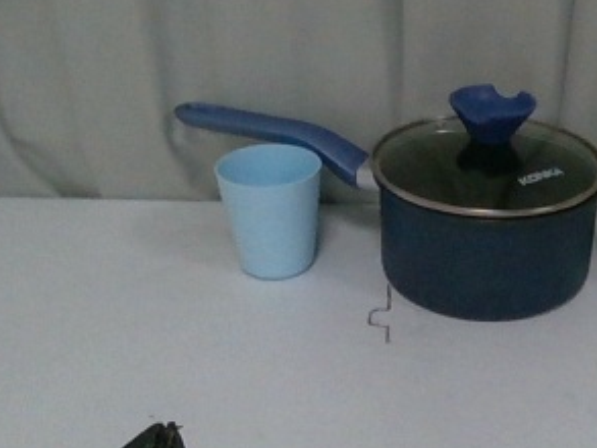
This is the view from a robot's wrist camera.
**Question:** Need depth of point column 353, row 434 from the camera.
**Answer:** about 47.3 centimetres

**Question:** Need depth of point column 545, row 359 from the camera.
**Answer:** about 51.8 centimetres

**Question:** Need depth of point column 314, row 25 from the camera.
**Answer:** about 63.0 centimetres

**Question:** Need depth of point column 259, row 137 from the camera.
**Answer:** about 66.0 centimetres

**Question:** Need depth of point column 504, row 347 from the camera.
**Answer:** about 53.6 centimetres

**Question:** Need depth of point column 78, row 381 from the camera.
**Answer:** about 54.3 centimetres

